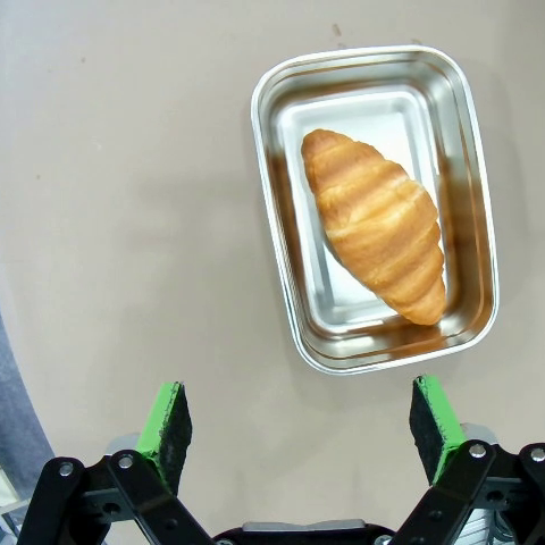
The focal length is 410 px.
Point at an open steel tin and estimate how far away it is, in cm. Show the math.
Location: (474, 193)
Opposite edges: (269, 224), (487, 188)
Span in the image = √((487 - 269)² + (224 - 188)²) = 221 px
Physical span ≈ 14.0 cm
Depth = focal length × physical span / span in the image = 410 × 14.0 / 221 = 26.0 cm
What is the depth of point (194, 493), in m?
0.323
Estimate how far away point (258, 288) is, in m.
0.290
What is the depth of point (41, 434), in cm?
124.8
